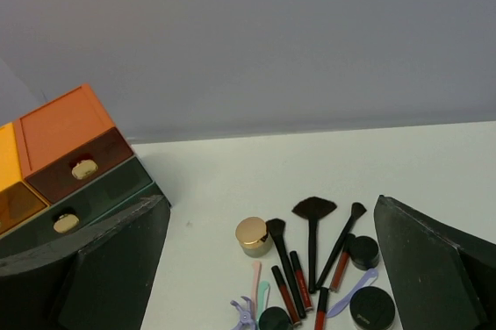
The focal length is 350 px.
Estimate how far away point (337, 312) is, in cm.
50.8
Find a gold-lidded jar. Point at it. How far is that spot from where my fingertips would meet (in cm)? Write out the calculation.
Where the fingertips would meet: at (269, 203), depth ≈ 14.9 cm
Gold-lidded jar: at (251, 233), depth ≈ 59.5 cm
Ahead = object depth − fingertip depth = 59.5 − 14.9 = 44.6 cm
Right of the fingertips ≈ -3.0 cm
Down from the fingertips ≈ 11.3 cm
Straight-line distance = √(ahead² + right² + down²) = √(44.6² + (-3.0)² + 11.3²) = 46.1 cm
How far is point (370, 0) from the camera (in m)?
0.604
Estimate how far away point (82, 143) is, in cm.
57.3
